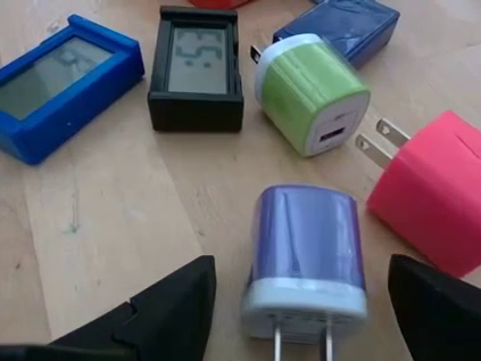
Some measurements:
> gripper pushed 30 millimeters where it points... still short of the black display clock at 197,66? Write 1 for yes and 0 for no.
1
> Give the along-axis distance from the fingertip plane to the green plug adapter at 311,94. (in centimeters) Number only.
3.3
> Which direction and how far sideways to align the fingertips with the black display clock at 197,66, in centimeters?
left: 3.8
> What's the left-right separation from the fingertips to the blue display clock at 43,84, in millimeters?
left: 91
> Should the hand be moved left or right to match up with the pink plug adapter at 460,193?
right
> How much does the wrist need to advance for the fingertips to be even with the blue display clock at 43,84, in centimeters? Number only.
4.4
